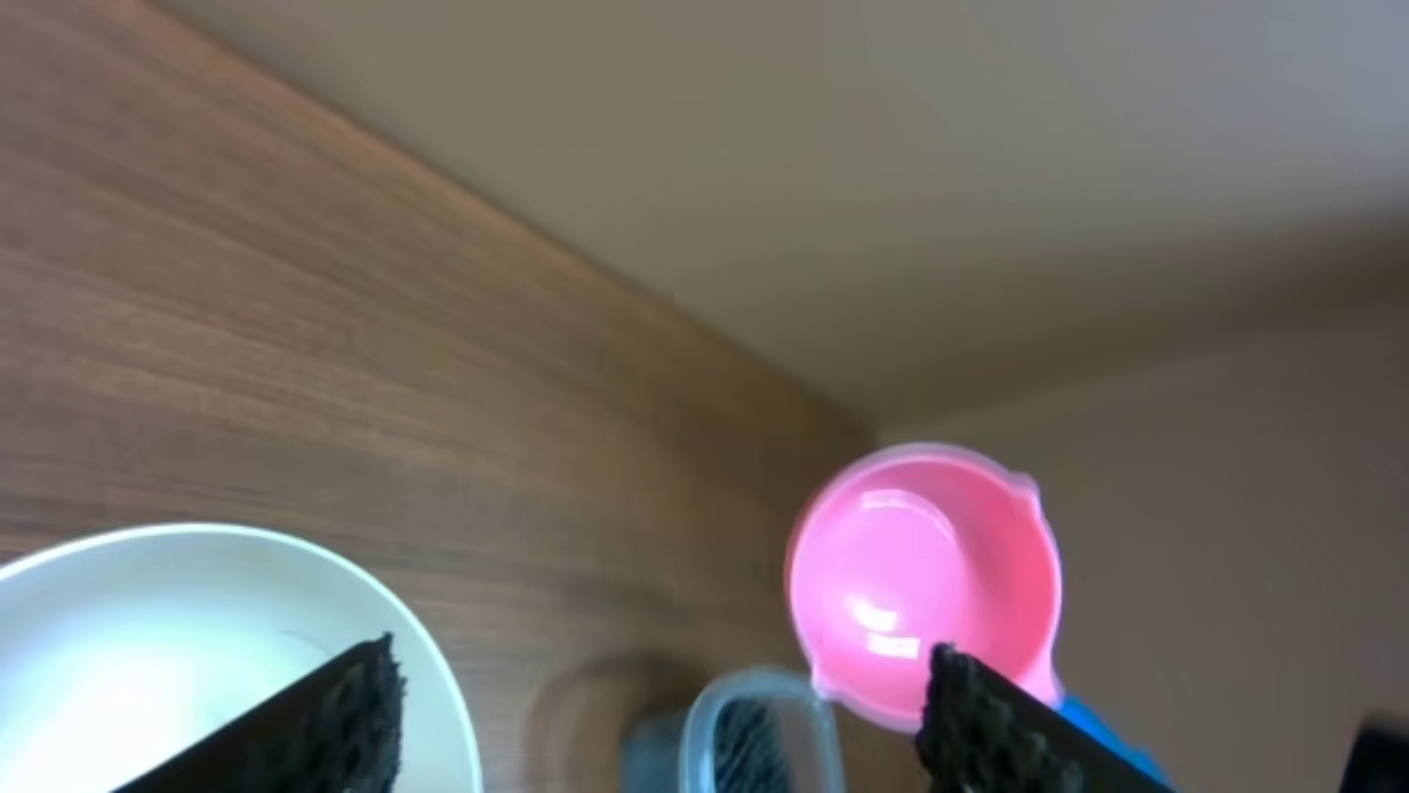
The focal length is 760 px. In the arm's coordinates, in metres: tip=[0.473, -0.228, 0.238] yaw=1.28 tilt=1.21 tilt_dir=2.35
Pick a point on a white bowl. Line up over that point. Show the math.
White bowl: at (114, 645)
Where the gripper would land: (78, 760)
Offset right in the image ≈ -0.004 m
Offset up in the image ≈ 0.029 m
Image right, in the arm's axes = (cos(yaw), sin(yaw)) = (cos(1.28), sin(1.28)) = (0.287, 0.958)
Image up, in the arm's axes = (-sin(yaw), cos(yaw)) = (-0.958, 0.287)
Move = offset right × image right + offset up × image up = -0.004 × (0.287, 0.958) + 0.029 × (-0.958, 0.287) = (-0.029, 0.004) m
Target = tip + move = (0.473, -0.228) + (-0.029, 0.004) = (0.444, -0.224) m
Distance to move = √((-0.029)² + 0.004²) = 0.029 m
Lined up already (within 0.02 m)? 0.029 ≥ 0.02, so no
